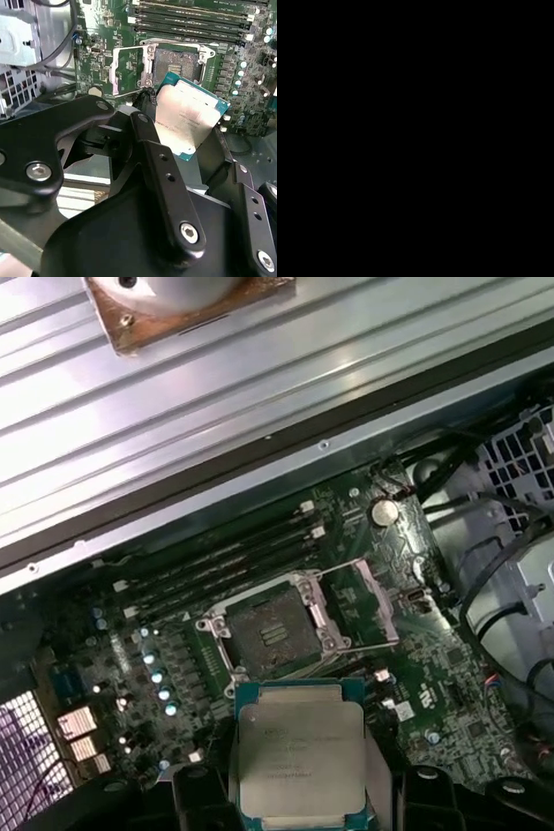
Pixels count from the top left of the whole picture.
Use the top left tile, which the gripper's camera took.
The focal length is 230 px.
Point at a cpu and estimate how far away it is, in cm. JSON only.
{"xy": [191, 115], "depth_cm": 15.1}
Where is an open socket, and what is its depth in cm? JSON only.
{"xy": [173, 63], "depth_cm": 31.8}
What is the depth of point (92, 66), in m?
0.327
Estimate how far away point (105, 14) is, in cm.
29.1
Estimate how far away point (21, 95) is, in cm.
31.4
